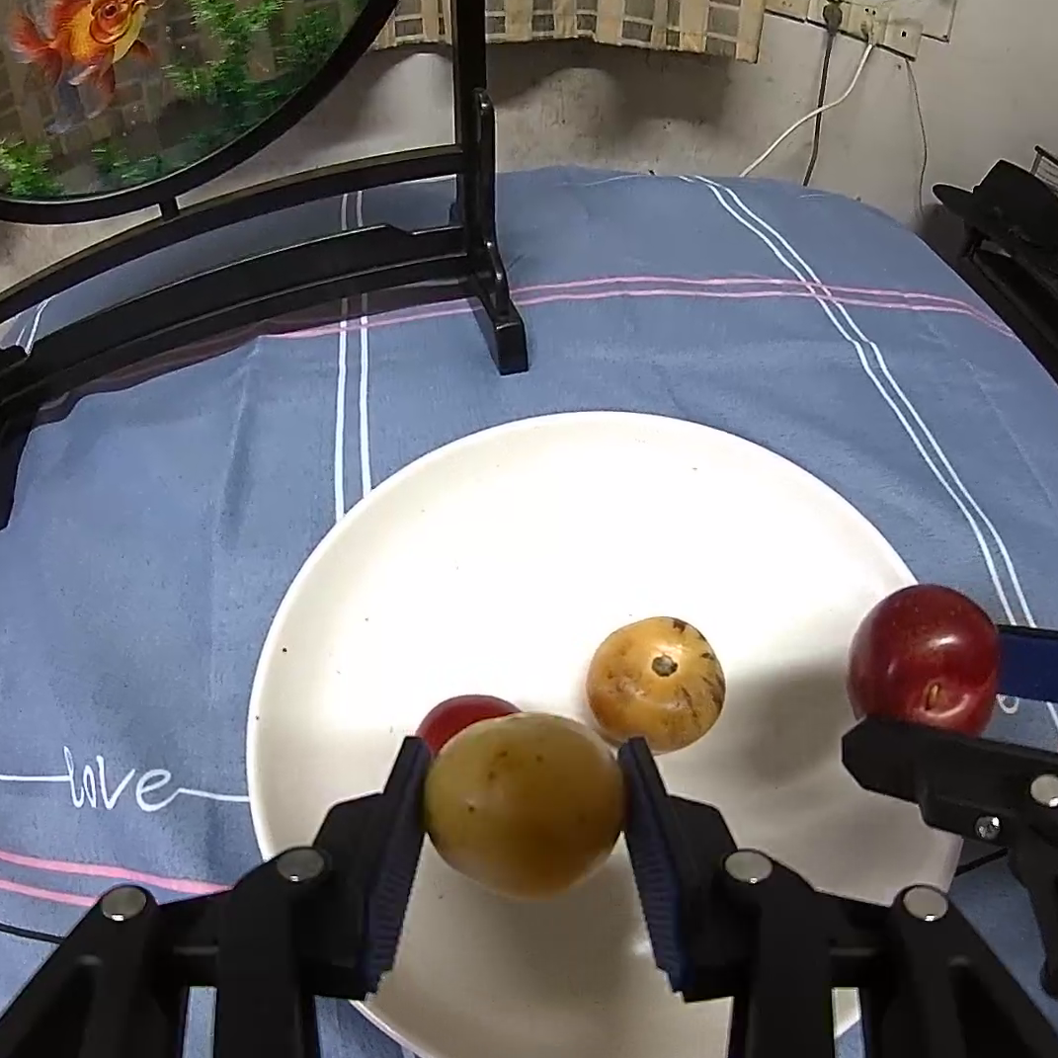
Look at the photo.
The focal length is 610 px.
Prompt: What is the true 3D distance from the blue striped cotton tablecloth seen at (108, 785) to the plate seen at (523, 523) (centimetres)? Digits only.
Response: 20.3

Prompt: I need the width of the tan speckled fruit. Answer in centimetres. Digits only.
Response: 4.5

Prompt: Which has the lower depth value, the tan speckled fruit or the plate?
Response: tan speckled fruit

